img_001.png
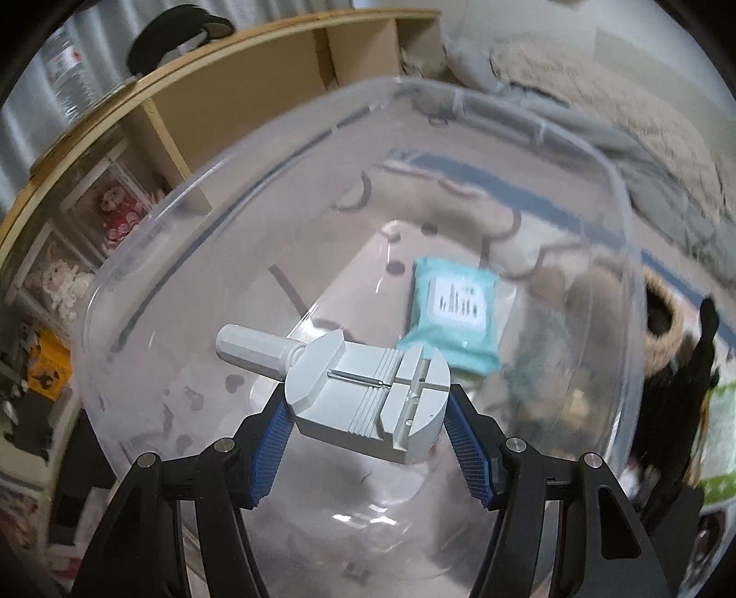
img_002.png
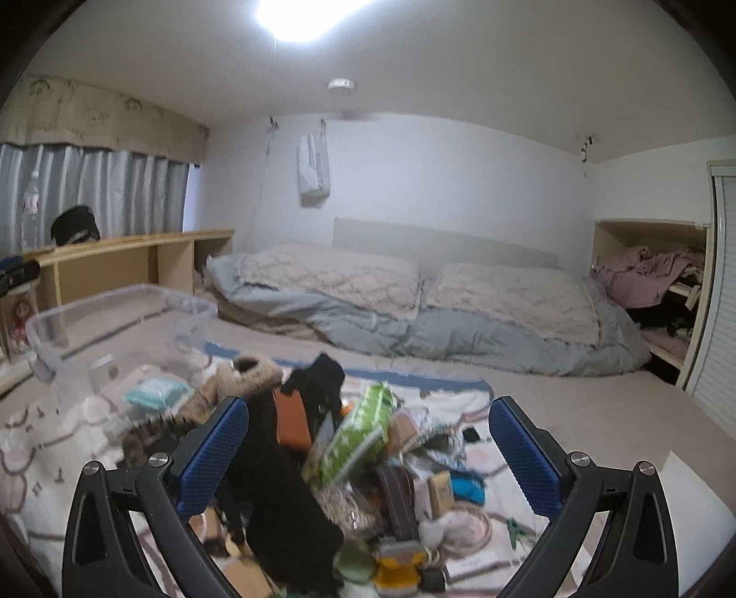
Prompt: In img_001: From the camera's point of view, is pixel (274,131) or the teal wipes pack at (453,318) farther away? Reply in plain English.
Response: The teal wipes pack at (453,318) is deeper.

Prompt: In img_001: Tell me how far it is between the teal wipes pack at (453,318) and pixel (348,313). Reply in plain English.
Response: About 0.119 metres, straight-line.

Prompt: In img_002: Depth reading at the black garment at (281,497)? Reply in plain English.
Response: The camera is 0.233 metres from the black garment at (281,497).

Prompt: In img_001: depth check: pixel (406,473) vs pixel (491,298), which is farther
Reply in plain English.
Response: I'd go with pixel (491,298).

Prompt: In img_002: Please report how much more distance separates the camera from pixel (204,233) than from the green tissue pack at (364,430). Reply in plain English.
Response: My estimate is 0.785 metres.

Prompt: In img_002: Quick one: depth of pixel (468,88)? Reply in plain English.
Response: 0.782 metres.

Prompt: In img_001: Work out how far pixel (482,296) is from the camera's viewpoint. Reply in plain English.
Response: I'd say 0.293 metres.

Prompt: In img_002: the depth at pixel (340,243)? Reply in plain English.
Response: Close to 1.330 metres.

